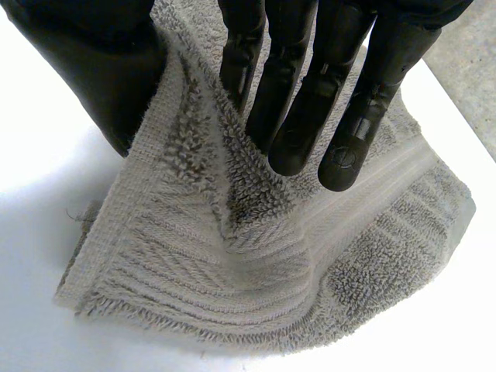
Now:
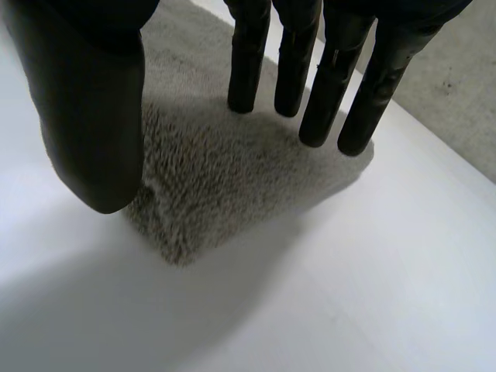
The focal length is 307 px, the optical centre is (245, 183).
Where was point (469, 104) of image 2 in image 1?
out of view
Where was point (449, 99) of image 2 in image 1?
out of view
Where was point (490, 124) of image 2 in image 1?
out of view
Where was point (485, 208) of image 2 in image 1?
out of view
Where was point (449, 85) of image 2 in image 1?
out of view
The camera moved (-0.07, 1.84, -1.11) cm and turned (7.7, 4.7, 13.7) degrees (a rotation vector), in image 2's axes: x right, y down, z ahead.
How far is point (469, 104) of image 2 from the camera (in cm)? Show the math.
In image 1: out of view, so can't triangulate
Depth by eye ≈ 54.0 cm
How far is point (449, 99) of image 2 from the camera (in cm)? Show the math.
In image 1: out of view, so can't triangulate
Depth by eye ≈ 55.6 cm
